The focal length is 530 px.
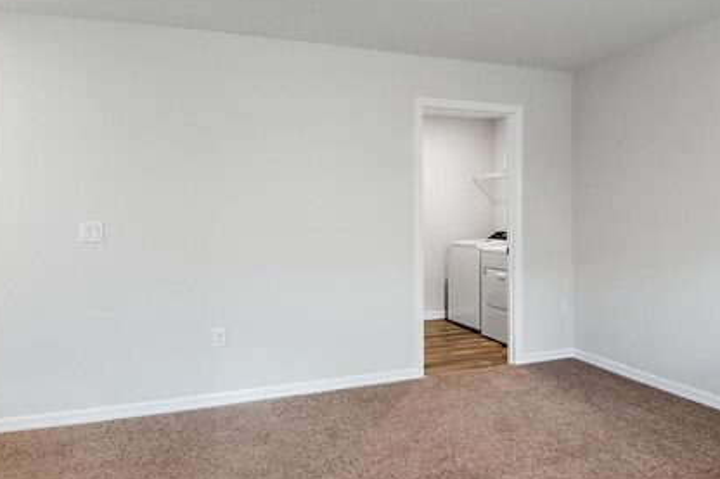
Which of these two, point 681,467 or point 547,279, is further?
point 547,279

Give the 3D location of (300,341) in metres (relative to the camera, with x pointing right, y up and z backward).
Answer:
(-0.40, -0.70, -3.67)

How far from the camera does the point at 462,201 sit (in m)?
6.24

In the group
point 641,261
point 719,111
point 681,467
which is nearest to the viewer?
point 681,467

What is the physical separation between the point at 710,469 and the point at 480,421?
3.82 ft

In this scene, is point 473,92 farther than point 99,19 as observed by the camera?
Yes

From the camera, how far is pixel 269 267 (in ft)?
11.8

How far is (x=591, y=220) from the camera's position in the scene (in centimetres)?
420

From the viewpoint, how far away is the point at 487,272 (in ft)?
17.2

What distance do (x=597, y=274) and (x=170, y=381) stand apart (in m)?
3.24

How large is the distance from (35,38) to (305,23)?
154cm

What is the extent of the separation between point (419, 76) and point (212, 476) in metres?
2.94

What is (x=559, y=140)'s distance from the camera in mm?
4346

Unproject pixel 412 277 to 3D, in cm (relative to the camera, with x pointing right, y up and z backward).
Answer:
(40, -28, -394)

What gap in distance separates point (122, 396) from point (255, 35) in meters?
2.44

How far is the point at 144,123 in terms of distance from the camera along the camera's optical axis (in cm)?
334

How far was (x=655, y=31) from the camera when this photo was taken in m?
3.37

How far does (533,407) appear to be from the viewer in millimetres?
3282

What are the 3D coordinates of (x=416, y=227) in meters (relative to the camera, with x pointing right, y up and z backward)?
(0.43, 0.09, -3.93)

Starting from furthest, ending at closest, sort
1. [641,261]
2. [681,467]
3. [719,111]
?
1. [641,261]
2. [719,111]
3. [681,467]

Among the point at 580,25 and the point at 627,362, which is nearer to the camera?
the point at 580,25

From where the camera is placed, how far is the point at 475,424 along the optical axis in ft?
10.0

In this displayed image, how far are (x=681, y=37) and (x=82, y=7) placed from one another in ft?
12.1
